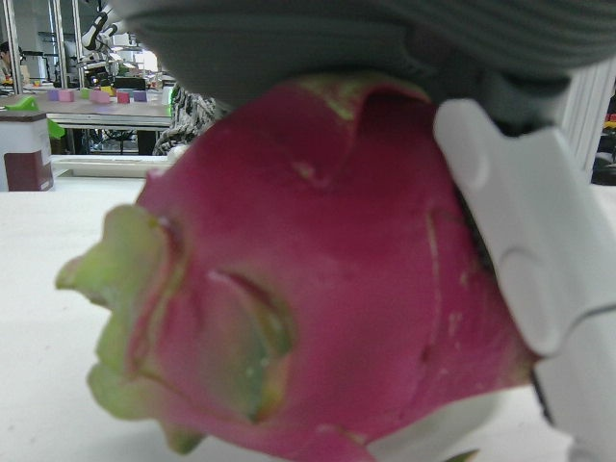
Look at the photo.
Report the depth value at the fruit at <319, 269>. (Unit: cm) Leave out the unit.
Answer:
7.5
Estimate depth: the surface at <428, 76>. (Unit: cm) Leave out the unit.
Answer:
8.1
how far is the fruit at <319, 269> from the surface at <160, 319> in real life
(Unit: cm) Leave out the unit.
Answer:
3.1
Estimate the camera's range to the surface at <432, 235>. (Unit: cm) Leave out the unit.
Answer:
7.7
